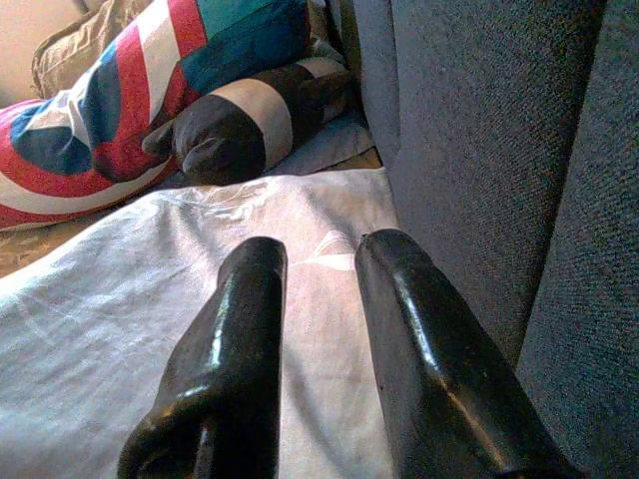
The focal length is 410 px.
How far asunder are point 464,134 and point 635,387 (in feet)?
0.416

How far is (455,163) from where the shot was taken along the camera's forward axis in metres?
0.216

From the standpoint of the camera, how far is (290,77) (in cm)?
60.3

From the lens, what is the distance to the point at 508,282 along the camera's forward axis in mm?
179

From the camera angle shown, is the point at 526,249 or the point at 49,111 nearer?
the point at 526,249

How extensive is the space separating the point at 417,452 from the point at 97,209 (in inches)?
31.46

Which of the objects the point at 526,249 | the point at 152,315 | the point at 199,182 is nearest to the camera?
the point at 526,249

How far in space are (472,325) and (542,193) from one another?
9.0 cm

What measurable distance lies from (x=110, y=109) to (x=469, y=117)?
2.033ft

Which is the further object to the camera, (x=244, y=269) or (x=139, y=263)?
(x=139, y=263)

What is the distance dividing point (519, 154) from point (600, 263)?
54 millimetres

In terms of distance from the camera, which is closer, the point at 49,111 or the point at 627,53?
the point at 627,53

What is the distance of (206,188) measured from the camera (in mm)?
502

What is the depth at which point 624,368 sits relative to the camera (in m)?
0.103

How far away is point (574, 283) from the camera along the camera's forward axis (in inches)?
4.70

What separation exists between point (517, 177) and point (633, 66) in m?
0.070

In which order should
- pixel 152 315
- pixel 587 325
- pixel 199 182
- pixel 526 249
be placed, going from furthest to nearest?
1. pixel 199 182
2. pixel 152 315
3. pixel 526 249
4. pixel 587 325

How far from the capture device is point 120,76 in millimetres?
614

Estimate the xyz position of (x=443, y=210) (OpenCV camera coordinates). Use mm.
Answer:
(79, -17, 253)

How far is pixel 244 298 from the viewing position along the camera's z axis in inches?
2.66

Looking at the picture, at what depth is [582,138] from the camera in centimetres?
10.6

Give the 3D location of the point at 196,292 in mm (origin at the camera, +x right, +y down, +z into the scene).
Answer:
(-114, 52, 374)

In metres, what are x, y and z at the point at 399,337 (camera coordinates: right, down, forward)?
(0.014, 0.018, 0.072)
